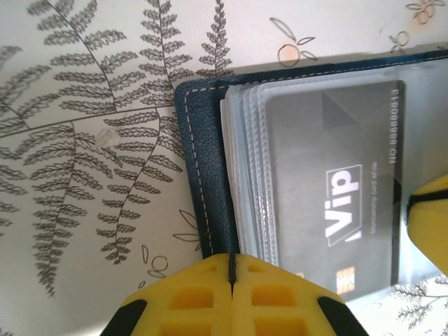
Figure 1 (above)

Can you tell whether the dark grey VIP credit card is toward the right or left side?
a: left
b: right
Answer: b
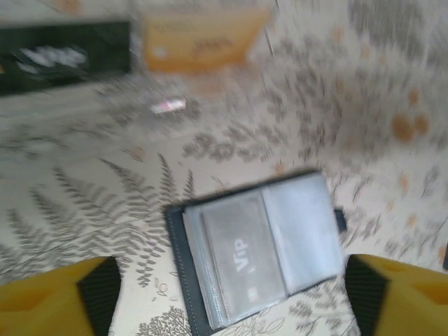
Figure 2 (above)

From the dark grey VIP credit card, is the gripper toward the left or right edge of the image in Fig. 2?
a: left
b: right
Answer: b
